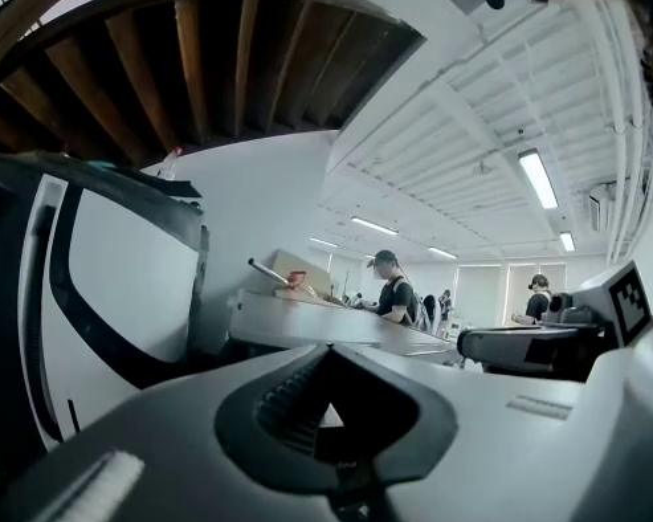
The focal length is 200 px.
Which is the closer of the two, the spot at (265,93) or the spot at (424,182)?
The spot at (265,93).
Depth of the spot at (192,171) minus depth of the spot at (387,85)?
22 centimeters.
How far does the camera sit from the spot at (404,199)?
334 centimeters.
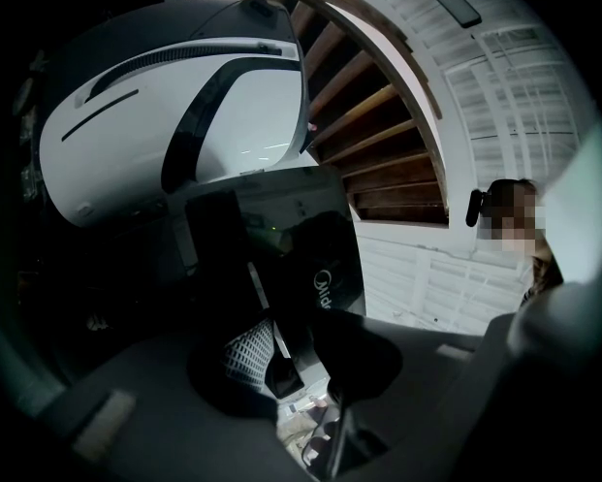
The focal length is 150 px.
Which is the closer of the two, the spot at (341,118) or the spot at (312,147)?
The spot at (341,118).
Depth of the spot at (408,300) minus depth of the spot at (410,167)?
84 centimeters.
How far does the camera sit from the spot at (393,284)?
219 centimeters.
